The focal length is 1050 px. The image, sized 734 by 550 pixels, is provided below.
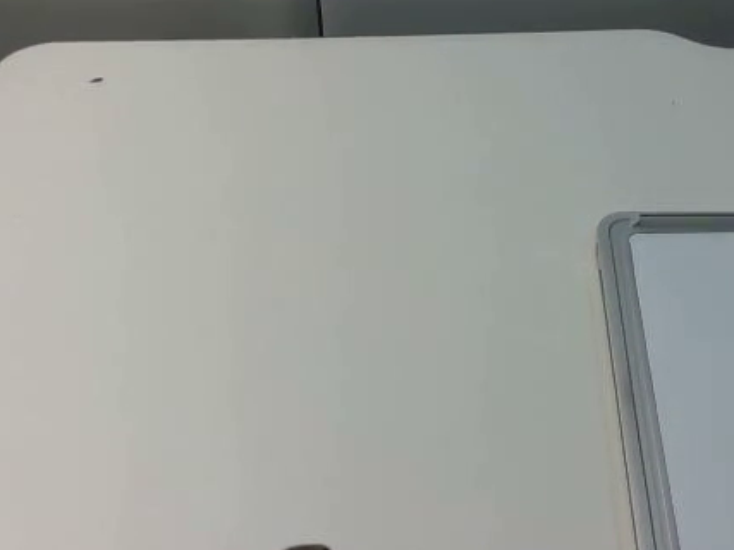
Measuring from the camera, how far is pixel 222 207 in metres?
0.64

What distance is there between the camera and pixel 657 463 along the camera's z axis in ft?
1.56

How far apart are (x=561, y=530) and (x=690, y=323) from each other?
0.14m

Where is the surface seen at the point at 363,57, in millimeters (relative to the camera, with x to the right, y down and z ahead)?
(-2, -156, 766)

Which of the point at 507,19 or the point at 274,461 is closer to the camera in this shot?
the point at 274,461

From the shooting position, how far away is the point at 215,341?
21.80 inches

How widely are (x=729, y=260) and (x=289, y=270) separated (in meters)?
0.24

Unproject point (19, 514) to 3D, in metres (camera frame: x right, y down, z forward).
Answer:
(-0.157, 0.109, 0.479)

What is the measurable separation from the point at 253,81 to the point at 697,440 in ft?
1.35

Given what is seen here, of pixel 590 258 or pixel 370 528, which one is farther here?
pixel 590 258

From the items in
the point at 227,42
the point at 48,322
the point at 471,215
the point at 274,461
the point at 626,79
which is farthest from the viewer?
the point at 227,42

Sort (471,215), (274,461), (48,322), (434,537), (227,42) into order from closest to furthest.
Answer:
(434,537) < (274,461) < (48,322) < (471,215) < (227,42)

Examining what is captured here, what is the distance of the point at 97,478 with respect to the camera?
1.613 ft

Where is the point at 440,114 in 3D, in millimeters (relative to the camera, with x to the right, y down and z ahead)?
(49, -107, 705)

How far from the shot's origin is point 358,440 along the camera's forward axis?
1.639 ft

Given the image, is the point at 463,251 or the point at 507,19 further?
the point at 507,19

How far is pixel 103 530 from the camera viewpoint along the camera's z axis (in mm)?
470

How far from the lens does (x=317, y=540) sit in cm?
45.9

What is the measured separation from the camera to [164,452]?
0.50 m

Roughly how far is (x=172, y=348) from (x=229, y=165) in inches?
6.41

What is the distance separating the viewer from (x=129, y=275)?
1.957 feet

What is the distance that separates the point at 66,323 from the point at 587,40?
0.42 meters

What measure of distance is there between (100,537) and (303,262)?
0.20 metres
